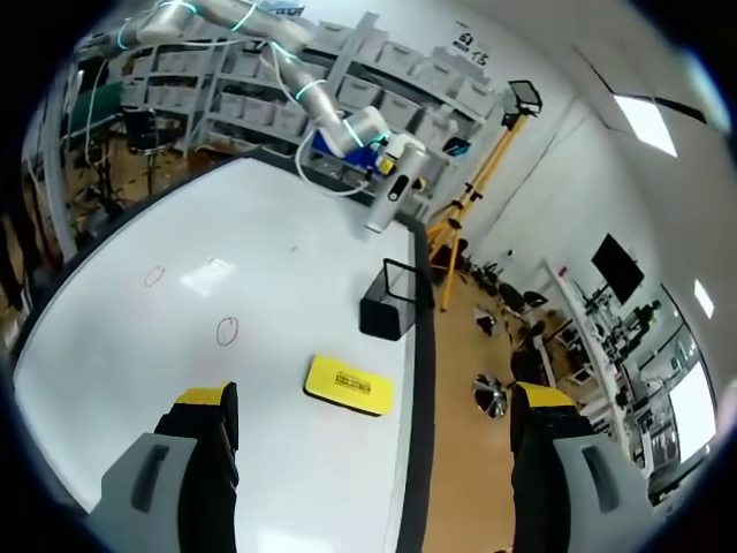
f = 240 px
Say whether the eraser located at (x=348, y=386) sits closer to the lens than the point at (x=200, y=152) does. Yes.
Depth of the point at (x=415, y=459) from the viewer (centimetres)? 26.0 centimetres.
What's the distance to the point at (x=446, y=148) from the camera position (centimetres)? 163.9 centimetres.
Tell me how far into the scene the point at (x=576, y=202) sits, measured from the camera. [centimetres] 204.7 centimetres.
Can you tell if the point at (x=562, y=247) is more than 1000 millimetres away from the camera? Yes.
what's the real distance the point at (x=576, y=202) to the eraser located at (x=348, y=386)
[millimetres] 3218 millimetres.
